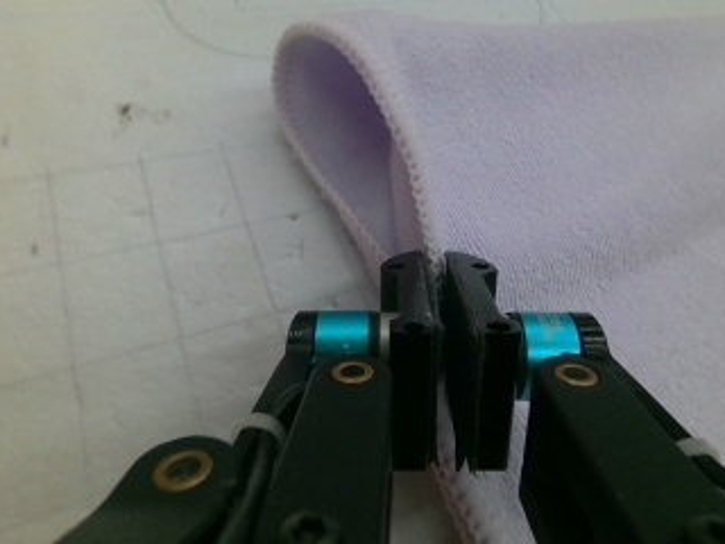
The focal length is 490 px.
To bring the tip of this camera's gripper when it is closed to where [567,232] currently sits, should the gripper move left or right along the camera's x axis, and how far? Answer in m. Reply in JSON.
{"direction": "right", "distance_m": 0.038}

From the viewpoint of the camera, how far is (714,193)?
0.16 meters

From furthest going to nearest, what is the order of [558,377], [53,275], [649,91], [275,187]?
[649,91], [275,187], [53,275], [558,377]

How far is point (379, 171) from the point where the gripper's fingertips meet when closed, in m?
0.03

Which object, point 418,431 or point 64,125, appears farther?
point 64,125

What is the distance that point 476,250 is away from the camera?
0.11 m

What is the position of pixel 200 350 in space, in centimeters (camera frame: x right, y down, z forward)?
(-3.3, 1.6, 10.1)

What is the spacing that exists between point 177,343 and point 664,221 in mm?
135

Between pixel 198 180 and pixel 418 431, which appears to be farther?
pixel 198 180

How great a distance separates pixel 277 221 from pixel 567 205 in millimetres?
78

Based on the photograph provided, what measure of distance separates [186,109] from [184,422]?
0.08 metres

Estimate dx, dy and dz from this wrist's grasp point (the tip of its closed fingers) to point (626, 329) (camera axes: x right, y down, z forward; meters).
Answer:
(0.048, 0.006, 0.001)

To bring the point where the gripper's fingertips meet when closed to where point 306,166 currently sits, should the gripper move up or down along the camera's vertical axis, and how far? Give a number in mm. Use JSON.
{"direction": "up", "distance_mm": 32}

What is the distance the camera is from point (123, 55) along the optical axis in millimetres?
138

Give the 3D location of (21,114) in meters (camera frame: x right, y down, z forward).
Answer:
(-0.082, -0.038, 0.122)

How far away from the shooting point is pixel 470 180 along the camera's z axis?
0.13 meters

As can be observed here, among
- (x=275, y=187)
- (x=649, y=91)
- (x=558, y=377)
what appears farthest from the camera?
(x=649, y=91)

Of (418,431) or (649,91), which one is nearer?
(418,431)

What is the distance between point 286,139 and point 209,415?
0.07 m

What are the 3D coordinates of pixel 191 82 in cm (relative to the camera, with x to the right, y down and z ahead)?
(-4.7, -5.2, 13.8)

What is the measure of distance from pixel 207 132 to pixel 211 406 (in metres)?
0.07

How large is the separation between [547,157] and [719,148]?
0.248 ft

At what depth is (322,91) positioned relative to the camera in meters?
0.12

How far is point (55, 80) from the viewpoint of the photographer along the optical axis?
130 millimetres

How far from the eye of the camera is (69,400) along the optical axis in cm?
9.2

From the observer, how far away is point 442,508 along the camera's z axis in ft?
0.27

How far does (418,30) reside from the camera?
0.426 feet
